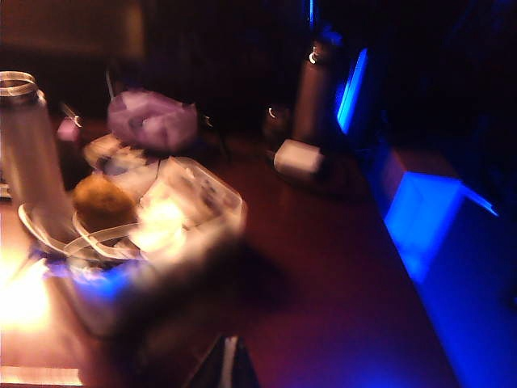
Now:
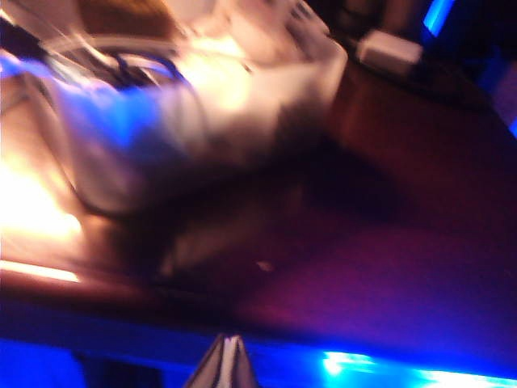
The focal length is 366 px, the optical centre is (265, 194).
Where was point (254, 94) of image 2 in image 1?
[186, 249]
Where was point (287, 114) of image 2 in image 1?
[211, 251]
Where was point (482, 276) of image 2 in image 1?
[336, 339]
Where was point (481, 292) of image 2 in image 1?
[333, 350]
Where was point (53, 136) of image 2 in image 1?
[67, 292]
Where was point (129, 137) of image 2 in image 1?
[114, 296]
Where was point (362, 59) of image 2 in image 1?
[277, 169]
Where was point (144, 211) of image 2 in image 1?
[126, 331]
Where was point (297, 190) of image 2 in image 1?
[224, 296]
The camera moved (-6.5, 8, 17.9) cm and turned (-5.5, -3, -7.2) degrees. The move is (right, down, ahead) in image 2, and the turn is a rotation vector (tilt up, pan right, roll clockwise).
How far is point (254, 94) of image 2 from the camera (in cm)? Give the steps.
Match in image 1: (186, 249)
Lens distortion: small
With the camera's turn undone = (186, 249) rotated by (5.5, 3, 7.2) degrees = (202, 204)
Disparity in y = 204 - 94 = 110 px
Pixels from centre = 204 - 194 = 10 px
Depth = (focal length * move down - pixels from centre * move ahead) / disparity = (366 * 8 - 10 * 17.9) / 110 = (2928 - 179) / 110 = 2749 / 110 = 25.0 cm
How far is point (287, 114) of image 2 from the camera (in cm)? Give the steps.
Match in image 1: (211, 251)
Lens distortion: small
With the camera's turn undone = (211, 251) rotated by (5.5, 3, 7.2) degrees = (226, 209)
Disparity in y = 209 - 114 = 95 px
Pixels from centre = 209 - 194 = 15 px
Depth = (focal length * move down - pixels from centre * move ahead) / disparity = (366 * 8 - 15 * 17.9) / 95 = (2928 - 268.5) / 95 = 2659.5 / 95 = 28.0 cm
